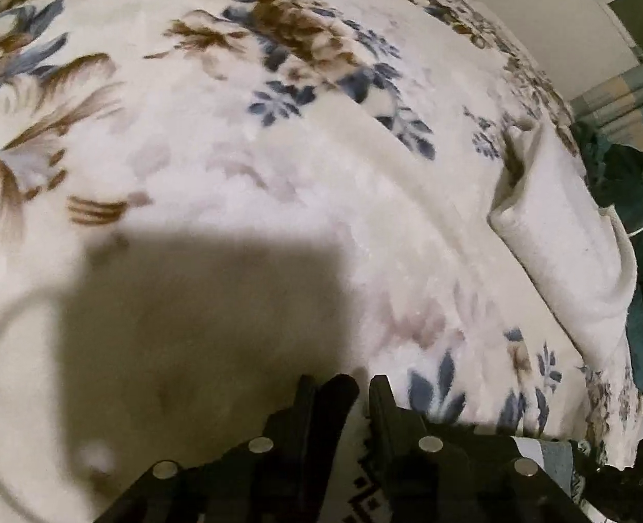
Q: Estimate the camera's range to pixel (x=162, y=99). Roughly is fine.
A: about 4 in
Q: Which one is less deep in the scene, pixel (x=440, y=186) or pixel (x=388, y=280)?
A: pixel (x=388, y=280)
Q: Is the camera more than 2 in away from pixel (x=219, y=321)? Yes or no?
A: yes
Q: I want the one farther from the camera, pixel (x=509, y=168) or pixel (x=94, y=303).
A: pixel (x=509, y=168)
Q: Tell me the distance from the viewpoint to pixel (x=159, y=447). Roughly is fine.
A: about 3 in
